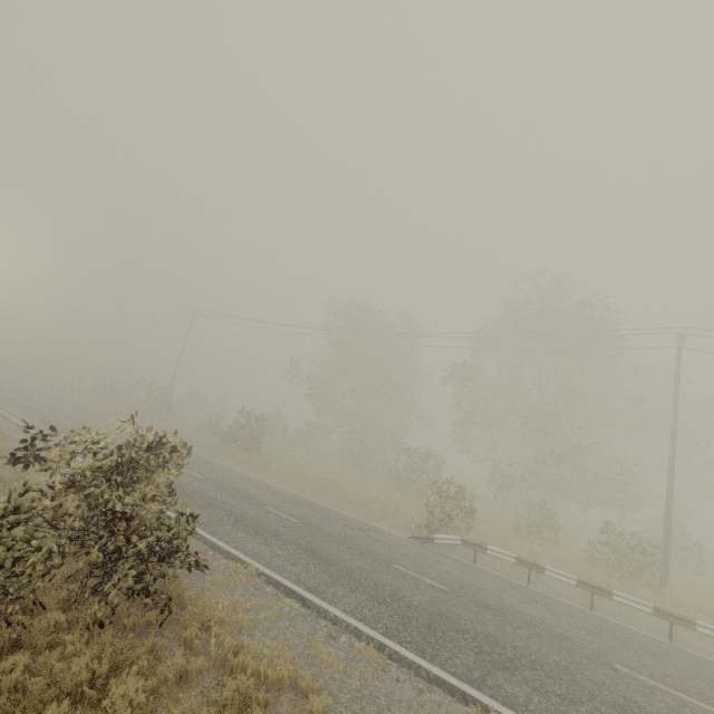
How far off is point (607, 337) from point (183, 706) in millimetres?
25637

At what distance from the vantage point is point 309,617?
26.8 ft

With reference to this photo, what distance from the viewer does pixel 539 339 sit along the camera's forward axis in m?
25.3

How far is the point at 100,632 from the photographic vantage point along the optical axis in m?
5.86

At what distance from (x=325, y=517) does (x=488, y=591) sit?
6797mm

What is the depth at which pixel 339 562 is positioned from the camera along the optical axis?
10.9 m

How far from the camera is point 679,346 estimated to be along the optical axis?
1797cm

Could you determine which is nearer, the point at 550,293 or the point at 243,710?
the point at 243,710

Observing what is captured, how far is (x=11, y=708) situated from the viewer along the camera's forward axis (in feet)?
14.0

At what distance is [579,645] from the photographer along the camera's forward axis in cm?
900

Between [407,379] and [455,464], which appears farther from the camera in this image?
[455,464]

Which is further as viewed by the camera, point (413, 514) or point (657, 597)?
point (413, 514)

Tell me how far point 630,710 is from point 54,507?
11484 mm

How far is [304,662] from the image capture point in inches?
266

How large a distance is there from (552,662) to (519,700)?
1.95 meters

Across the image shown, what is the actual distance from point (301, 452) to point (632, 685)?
90.6 ft

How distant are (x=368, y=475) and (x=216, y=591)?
20.0m

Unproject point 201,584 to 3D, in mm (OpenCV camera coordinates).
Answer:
(-3750, 5470, 8602)

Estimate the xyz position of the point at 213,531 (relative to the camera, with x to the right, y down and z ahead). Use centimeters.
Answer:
(-456, 556, 1137)

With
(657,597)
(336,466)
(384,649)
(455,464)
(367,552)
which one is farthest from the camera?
(455,464)

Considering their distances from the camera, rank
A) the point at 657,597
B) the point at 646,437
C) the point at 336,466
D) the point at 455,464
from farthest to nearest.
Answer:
the point at 455,464 > the point at 646,437 > the point at 336,466 > the point at 657,597

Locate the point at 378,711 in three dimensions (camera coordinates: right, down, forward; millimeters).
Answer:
(365, 5941, 5988)
